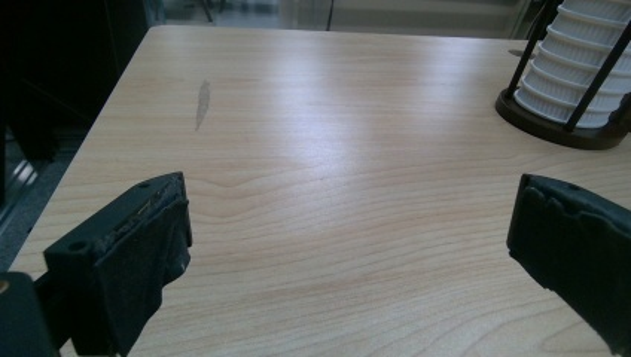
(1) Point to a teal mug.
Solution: I can't see the teal mug here.
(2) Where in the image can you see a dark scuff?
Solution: (201, 104)
